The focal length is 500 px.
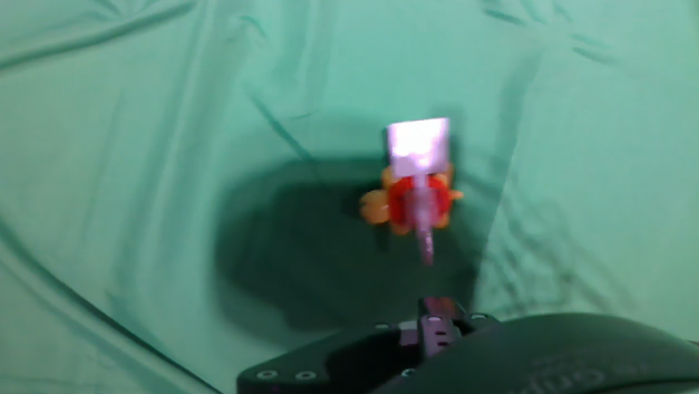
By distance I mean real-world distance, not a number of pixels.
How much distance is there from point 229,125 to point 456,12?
0.640 feet

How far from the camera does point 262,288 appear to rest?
427 mm

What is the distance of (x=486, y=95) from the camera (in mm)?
401

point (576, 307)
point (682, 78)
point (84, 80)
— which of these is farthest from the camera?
point (576, 307)

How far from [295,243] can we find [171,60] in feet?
0.56

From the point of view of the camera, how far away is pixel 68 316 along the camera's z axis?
42.2 cm

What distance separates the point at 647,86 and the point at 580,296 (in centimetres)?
18.5

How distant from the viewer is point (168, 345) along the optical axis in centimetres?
43.3

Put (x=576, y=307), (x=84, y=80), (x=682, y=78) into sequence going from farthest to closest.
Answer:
(x=576, y=307)
(x=682, y=78)
(x=84, y=80)

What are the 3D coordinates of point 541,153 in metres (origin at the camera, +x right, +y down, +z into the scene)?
(0.158, -0.036, 0.414)

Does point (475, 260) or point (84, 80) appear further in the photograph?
point (475, 260)

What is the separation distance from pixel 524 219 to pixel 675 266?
146 mm

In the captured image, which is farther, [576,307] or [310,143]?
[576,307]

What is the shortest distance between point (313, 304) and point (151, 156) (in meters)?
0.18

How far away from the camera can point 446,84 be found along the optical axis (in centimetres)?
39.7

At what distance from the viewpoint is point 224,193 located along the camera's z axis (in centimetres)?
40.7

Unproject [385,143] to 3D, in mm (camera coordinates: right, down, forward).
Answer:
(29, -43, 405)

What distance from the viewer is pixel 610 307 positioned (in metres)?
0.45

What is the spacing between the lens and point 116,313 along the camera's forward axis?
0.42 metres

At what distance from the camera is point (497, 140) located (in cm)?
41.0

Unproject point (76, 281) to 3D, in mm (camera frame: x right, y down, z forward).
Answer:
(-223, 69, 416)

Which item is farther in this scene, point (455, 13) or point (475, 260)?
point (475, 260)

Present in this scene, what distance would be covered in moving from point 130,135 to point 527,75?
314mm
